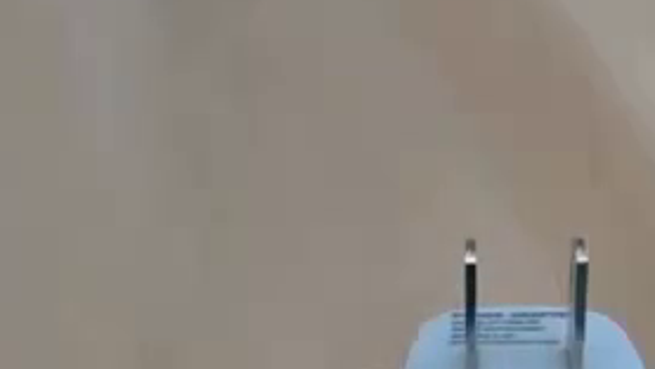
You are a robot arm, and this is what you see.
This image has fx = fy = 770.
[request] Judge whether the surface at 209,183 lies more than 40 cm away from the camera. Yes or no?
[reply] No.
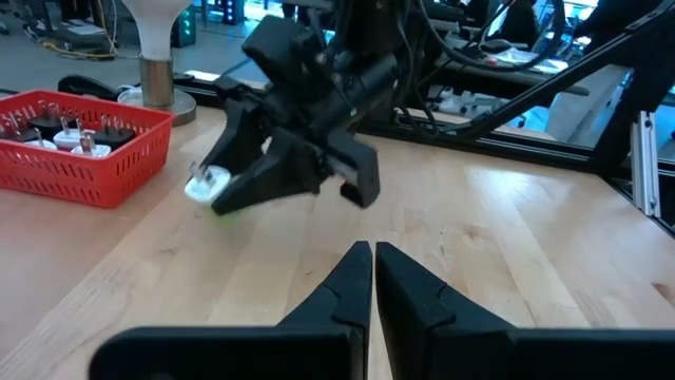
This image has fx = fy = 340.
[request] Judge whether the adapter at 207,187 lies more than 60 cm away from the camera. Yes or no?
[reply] No.
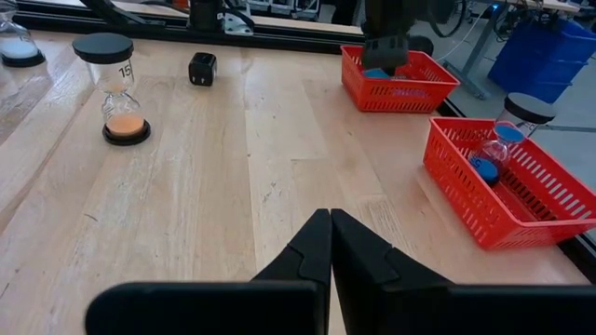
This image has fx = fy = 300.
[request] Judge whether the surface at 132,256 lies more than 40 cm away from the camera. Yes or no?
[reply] No.
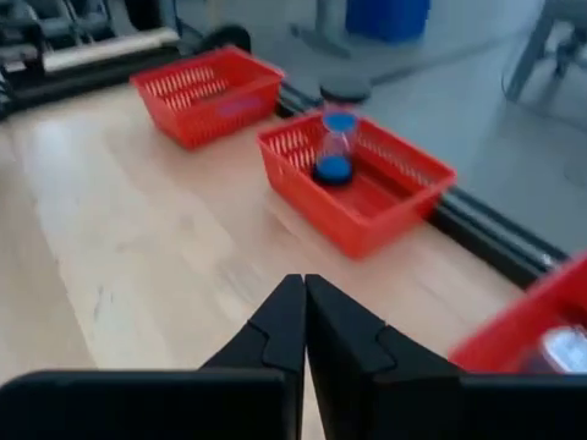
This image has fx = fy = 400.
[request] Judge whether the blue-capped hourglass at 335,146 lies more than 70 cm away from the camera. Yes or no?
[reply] No.
